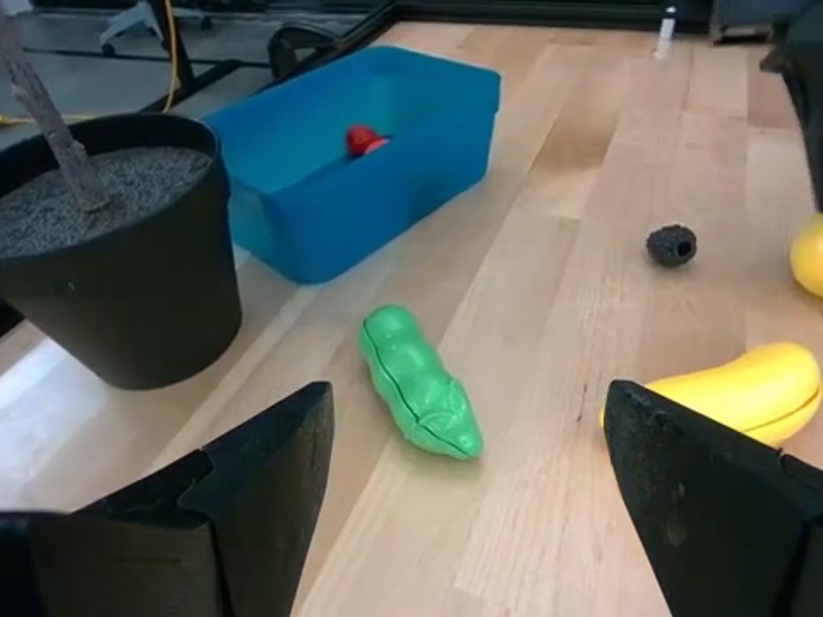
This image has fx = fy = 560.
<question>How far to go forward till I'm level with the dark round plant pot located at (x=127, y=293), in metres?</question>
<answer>0.116 m.</answer>
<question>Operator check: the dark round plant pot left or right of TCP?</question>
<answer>Left, that's it.</answer>
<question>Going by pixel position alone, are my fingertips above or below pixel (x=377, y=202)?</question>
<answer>In the picture, the fingertips are below pixel (x=377, y=202).</answer>
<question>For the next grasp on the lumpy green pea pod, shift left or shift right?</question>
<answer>The lumpy green pea pod? left.</answer>
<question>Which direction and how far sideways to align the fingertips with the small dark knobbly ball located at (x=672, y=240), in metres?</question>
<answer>About 0.126 m right.</answer>
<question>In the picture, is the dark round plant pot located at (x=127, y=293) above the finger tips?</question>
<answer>Yes.</answer>
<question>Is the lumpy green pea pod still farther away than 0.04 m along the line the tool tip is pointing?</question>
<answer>Yes.</answer>
